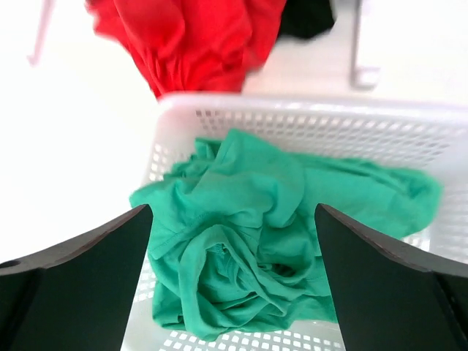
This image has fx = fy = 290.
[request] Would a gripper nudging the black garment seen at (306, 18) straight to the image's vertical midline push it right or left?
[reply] Left
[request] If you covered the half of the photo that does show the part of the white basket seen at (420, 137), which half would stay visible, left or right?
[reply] Left
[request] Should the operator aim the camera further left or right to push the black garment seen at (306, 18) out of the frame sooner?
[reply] Left
